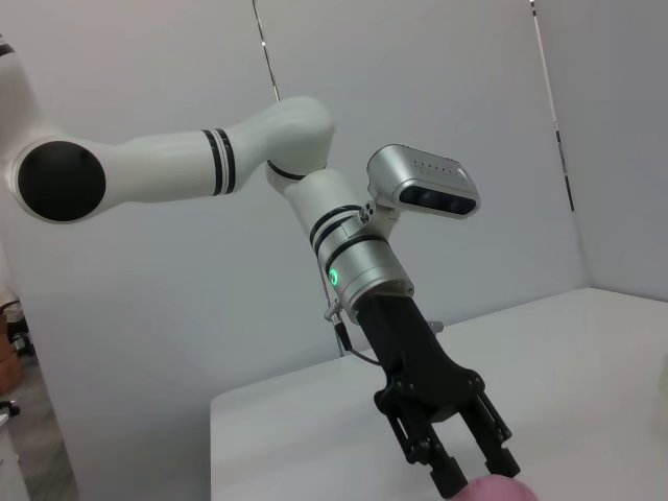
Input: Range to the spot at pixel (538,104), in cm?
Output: 97.2 centimeters.
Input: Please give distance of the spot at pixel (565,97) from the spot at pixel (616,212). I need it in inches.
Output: 7.3 inches.
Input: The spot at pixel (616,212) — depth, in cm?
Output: 89.7 centimeters.
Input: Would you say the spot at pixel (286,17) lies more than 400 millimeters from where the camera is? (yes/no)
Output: Yes.
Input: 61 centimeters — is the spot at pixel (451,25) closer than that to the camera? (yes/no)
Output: No.
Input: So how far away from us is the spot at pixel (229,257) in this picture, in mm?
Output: 908 millimeters.
